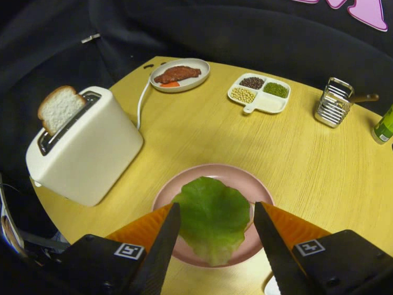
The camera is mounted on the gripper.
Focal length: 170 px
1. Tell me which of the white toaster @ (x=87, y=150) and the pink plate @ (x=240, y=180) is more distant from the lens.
The pink plate
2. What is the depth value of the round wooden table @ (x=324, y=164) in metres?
0.280 metres
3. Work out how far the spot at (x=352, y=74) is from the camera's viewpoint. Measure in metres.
0.324 metres
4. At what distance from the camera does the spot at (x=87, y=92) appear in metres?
0.264 metres
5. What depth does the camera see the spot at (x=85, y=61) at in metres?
0.626 metres
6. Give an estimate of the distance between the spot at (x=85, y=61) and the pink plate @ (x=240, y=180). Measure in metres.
0.919 metres
